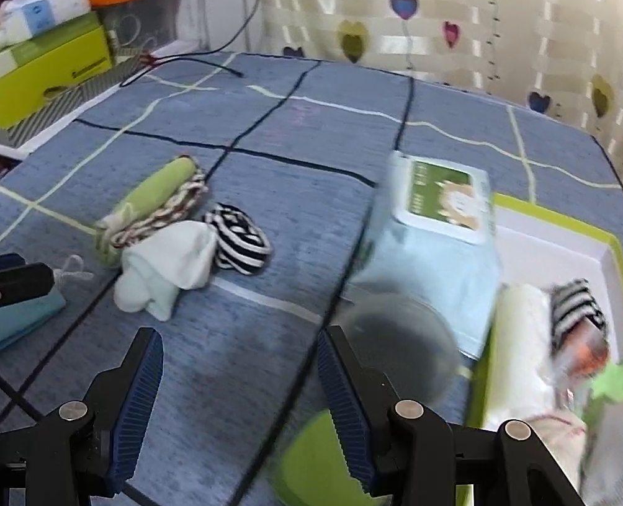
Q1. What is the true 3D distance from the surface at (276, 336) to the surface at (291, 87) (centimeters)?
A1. approx. 39.4 centimeters

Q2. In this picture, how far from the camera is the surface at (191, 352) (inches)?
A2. approx. 9.3 inches

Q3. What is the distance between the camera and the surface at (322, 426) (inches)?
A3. approx. 6.1 inches

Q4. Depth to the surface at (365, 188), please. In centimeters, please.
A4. approx. 35.5 centimeters

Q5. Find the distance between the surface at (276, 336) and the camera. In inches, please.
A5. approx. 9.8 inches

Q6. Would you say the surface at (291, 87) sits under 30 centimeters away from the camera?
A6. no

